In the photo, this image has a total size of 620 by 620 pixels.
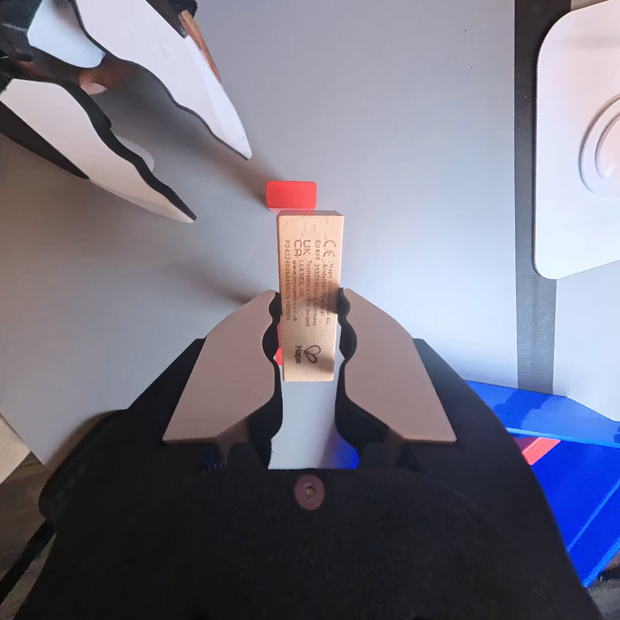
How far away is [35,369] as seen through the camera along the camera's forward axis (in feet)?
0.846

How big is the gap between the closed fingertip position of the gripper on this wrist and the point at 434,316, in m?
0.199

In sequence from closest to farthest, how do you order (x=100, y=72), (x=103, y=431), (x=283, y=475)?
1. (x=283, y=475)
2. (x=100, y=72)
3. (x=103, y=431)

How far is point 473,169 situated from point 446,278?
0.103 metres

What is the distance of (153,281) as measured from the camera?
244 mm

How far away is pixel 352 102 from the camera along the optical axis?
0.216 meters

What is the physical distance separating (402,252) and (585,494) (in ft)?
1.232

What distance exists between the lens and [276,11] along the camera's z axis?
0.634 feet

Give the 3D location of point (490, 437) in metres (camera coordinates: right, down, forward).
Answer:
(0.043, 0.031, 0.063)

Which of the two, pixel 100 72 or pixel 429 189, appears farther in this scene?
pixel 429 189

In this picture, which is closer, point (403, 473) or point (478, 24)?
point (403, 473)

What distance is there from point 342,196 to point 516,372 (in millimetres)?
304

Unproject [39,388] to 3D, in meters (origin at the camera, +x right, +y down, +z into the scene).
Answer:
(-0.274, 0.079, 0.264)

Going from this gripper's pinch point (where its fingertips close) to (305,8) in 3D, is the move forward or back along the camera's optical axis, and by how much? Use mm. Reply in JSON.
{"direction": "forward", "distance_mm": 50}

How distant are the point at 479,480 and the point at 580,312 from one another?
0.380 metres

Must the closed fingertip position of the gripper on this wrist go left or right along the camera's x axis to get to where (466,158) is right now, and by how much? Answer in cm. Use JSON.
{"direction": "right", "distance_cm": 14.4}

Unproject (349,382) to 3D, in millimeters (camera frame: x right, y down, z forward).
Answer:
(12, 21, 77)

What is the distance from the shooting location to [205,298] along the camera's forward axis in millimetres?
254

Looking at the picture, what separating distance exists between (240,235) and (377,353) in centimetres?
19.4

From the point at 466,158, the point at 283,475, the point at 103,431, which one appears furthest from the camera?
the point at 103,431

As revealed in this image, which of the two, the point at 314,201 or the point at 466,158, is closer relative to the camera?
the point at 314,201

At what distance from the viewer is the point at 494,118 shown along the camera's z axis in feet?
0.758

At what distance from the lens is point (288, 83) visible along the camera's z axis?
0.681 feet

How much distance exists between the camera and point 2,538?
125.3 cm

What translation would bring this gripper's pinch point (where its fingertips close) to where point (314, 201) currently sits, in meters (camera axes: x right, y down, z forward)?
(0.003, -0.056, 0.009)

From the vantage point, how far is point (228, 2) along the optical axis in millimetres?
189

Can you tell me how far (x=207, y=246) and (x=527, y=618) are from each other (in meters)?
0.259
